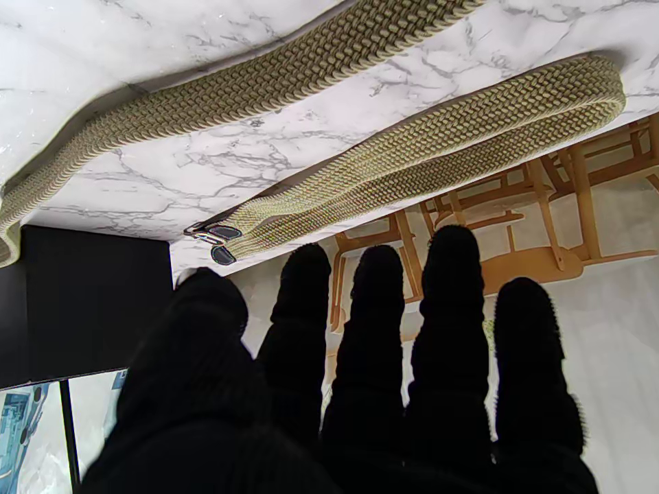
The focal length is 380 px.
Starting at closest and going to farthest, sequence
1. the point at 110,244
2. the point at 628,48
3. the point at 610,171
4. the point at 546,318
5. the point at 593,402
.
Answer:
1. the point at 546,318
2. the point at 628,48
3. the point at 110,244
4. the point at 593,402
5. the point at 610,171

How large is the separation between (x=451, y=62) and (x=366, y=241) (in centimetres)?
46.9

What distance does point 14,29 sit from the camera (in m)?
0.17

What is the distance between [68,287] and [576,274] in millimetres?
630

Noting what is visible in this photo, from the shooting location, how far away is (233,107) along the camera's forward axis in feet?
0.71

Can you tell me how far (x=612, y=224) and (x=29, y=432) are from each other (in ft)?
9.21

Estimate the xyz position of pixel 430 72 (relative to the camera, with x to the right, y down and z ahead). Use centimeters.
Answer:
(6.5, -11.1, 23.9)

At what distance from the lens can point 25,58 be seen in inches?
7.50

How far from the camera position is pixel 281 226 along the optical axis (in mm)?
436

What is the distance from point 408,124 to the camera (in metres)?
0.28

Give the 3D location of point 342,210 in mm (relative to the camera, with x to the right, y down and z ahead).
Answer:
(14, -38, 394)

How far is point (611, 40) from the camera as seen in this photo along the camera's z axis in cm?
23.1

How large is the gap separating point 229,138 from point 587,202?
52.0 centimetres

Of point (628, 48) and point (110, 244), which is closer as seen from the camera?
point (628, 48)

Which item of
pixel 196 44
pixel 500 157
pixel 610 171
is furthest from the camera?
pixel 610 171

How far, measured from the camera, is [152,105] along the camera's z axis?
0.23m

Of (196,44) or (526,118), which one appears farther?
(526,118)

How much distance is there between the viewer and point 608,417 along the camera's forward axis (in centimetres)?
45.6

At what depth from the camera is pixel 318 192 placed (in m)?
0.35

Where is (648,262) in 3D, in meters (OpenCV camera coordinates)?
(0.439, 0.021, 0.480)

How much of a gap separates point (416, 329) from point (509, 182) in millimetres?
282

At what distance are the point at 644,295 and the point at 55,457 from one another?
8.499 ft

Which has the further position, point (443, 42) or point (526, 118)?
point (526, 118)
